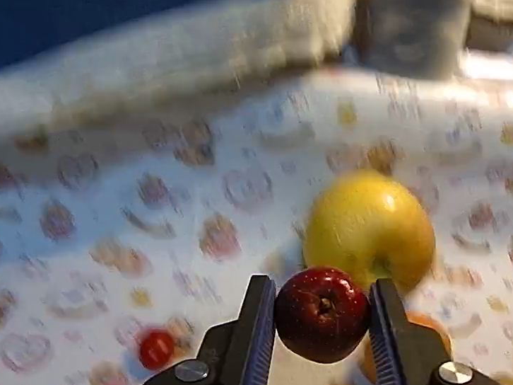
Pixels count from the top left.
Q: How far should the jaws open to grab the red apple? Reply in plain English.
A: The physical width of the red apple comes out to 0.027m.
